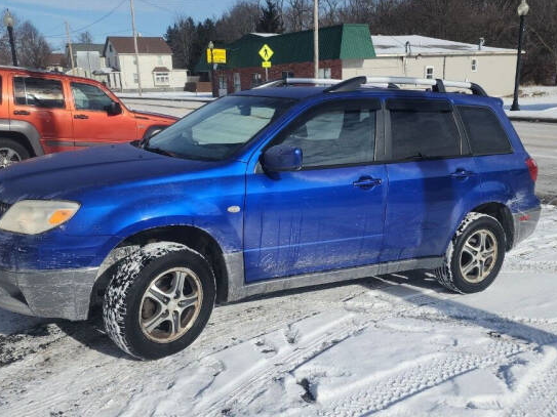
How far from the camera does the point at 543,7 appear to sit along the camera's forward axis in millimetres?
52366

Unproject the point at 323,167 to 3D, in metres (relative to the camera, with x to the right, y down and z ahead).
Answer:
(0.32, -0.29, 4.07)

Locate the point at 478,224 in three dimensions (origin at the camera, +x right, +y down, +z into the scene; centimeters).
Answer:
(167, 14, 477)

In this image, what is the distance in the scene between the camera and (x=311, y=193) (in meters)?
3.97

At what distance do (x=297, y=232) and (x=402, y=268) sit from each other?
112 centimetres

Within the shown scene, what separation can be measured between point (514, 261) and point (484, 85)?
135 ft

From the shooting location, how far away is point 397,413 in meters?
2.98

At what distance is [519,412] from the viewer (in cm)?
301

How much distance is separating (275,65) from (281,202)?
134 feet

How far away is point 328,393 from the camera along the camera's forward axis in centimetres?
318

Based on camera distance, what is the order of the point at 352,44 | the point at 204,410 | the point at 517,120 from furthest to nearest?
the point at 352,44
the point at 517,120
the point at 204,410

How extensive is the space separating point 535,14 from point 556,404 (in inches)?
2289

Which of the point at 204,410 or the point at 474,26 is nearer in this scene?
the point at 204,410

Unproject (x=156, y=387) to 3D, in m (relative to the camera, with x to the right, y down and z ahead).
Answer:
(-0.70, 1.03, 3.25)

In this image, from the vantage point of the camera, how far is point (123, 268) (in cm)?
341

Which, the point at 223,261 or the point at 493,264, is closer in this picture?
the point at 223,261

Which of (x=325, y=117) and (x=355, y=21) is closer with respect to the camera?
(x=325, y=117)

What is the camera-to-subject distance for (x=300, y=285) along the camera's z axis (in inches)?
163

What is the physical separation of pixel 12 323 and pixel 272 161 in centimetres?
225

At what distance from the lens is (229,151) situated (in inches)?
155

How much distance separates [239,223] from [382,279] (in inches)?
78.2

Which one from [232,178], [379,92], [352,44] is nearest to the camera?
[232,178]

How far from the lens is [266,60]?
988 inches
